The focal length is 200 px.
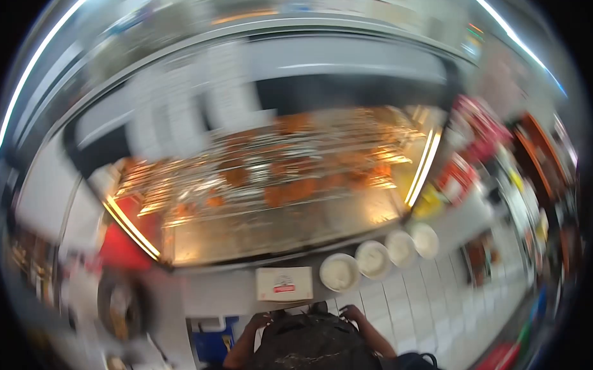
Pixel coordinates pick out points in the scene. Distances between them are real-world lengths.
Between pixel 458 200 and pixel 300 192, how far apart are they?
32.00 inches

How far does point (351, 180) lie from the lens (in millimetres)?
611

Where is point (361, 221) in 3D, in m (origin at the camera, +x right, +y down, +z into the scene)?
(0.219, 0.121, 0.626)

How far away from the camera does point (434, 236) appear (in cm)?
61.6

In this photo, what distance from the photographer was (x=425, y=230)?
2.129 feet

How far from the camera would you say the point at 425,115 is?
0.42 meters

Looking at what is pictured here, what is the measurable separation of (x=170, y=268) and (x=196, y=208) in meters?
0.23

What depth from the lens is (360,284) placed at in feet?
4.06

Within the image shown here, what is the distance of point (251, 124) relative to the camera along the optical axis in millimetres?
250

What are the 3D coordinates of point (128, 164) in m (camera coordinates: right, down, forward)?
(-0.421, -0.055, 0.361)

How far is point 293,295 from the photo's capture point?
1.768ft

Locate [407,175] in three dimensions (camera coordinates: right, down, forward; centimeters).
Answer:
(39.8, -3.7, 63.0)

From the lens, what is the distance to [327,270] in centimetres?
58.4

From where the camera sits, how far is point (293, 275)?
0.58m
